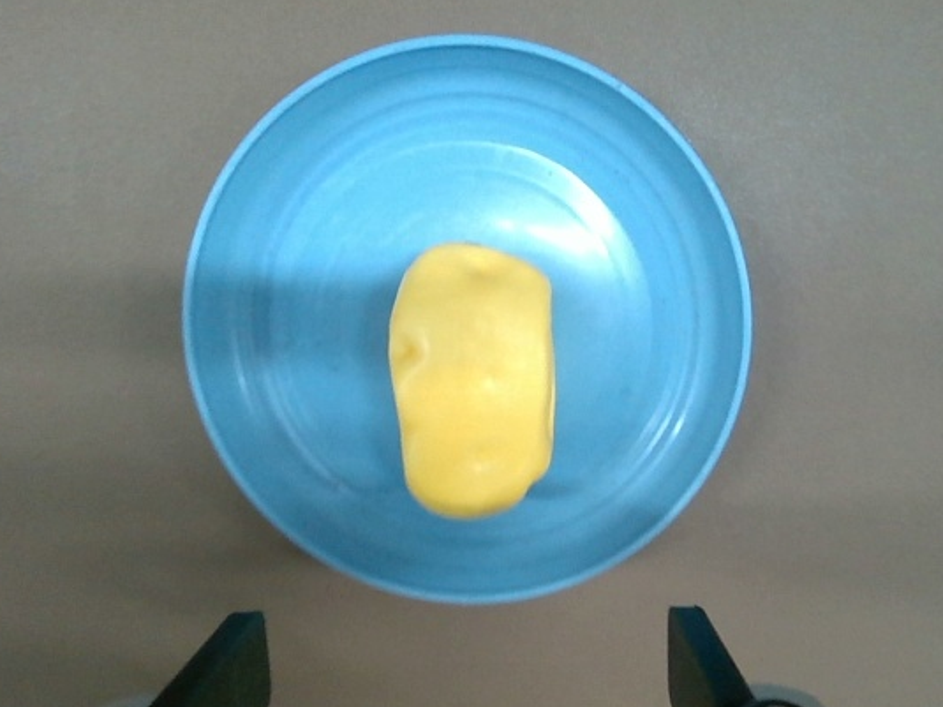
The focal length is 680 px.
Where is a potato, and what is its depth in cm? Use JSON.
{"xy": [471, 379], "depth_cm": 20.9}
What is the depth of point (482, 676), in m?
0.285
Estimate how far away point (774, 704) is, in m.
0.110
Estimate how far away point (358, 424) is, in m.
0.261
